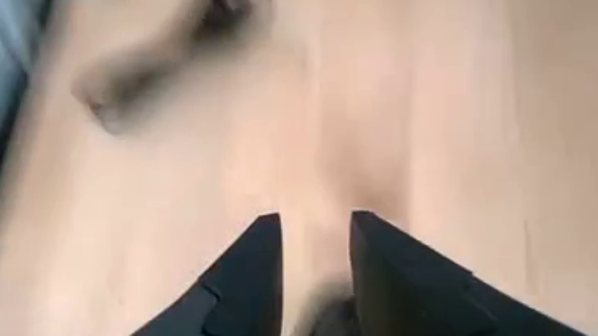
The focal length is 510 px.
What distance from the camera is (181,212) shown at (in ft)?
0.900

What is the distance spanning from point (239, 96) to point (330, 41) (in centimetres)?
6.1

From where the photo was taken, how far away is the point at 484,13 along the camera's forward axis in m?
0.270

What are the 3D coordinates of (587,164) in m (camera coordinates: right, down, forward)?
(0.128, -0.002, 0.231)

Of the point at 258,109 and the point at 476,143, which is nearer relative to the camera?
the point at 476,143

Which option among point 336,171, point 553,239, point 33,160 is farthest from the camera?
point 33,160

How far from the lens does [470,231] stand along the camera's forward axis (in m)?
0.234

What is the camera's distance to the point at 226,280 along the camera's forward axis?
0.072 meters

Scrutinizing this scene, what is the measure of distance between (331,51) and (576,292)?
167 mm

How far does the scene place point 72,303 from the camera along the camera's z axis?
0.891 ft

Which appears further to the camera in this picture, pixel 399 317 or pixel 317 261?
pixel 317 261

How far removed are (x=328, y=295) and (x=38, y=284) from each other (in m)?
0.167

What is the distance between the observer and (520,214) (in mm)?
231

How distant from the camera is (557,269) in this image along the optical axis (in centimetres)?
22.0

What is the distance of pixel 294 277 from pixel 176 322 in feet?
0.622

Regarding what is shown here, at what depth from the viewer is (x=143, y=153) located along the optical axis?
0.294m

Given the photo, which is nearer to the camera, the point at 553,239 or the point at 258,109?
the point at 553,239

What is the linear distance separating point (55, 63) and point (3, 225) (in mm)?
113

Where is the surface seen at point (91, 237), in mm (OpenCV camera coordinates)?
(-118, 40, 283)

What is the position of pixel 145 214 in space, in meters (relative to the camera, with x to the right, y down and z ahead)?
(-0.086, 0.026, 0.280)

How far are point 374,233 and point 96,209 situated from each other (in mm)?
235

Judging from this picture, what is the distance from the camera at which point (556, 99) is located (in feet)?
0.804

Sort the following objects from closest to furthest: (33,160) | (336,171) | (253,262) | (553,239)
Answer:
(253,262) < (553,239) < (336,171) < (33,160)
